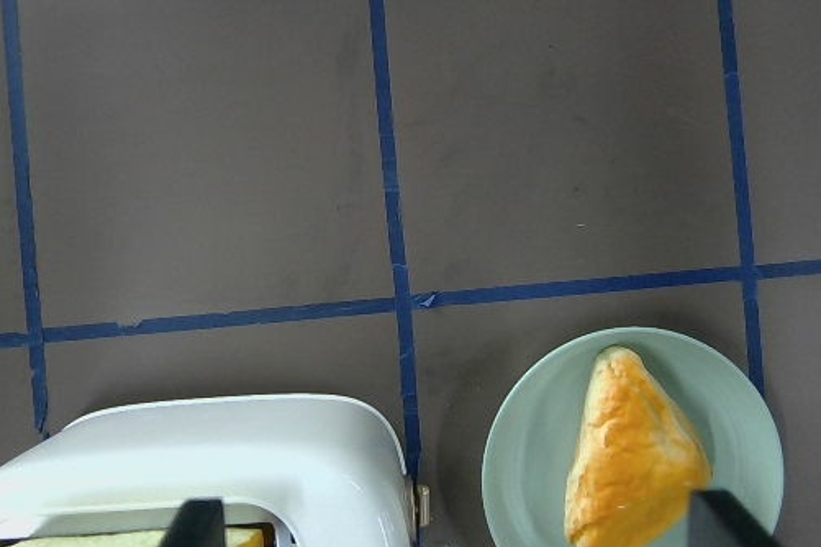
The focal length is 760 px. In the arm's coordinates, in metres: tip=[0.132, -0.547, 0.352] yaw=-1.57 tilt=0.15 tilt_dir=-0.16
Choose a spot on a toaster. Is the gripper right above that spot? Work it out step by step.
Toaster: pixel (305, 469)
Where the gripper would land: (402, 351)
Offset right in the image ≈ -0.051 m
Offset up in the image ≈ -0.040 m
Image right, in the arm's axes = (cos(yaw), sin(yaw)) = (cos(-1.57), sin(-1.57)) = (0.001, -1.000)
Image up, in the arm's axes = (-sin(yaw), cos(yaw)) = (1.000, 0.001)
Move = offset right × image right + offset up × image up = -0.051 × (0.001, -1.000) + (-0.040) × (1.000, 0.001) = (-0.040, 0.051) m
New position = tip + move = (0.132, -0.547) + (-0.040, 0.051) = (0.092, -0.496) m
Distance to move = √((-0.040)² + 0.051²) = 0.065 m
Lined up (within 0.02 m)? 0.065 ≥ 0.02, so no
